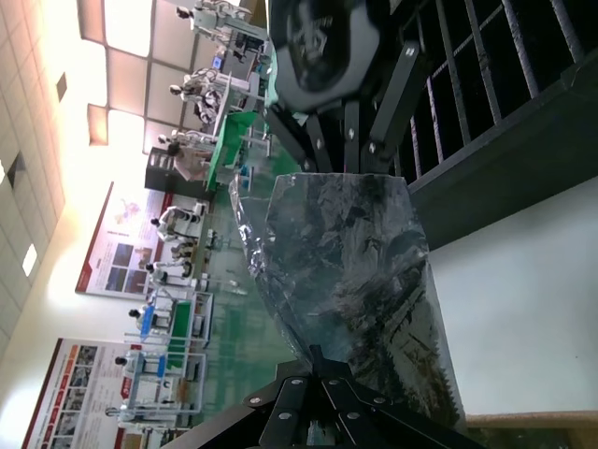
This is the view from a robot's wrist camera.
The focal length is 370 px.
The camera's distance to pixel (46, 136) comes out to 6.04m.
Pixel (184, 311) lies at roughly 5.71m from the camera.
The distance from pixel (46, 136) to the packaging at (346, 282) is 7.35m.
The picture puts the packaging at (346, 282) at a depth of 0.19m.
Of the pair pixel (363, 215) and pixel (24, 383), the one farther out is pixel (24, 383).
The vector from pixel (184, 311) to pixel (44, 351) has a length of 2.83m.
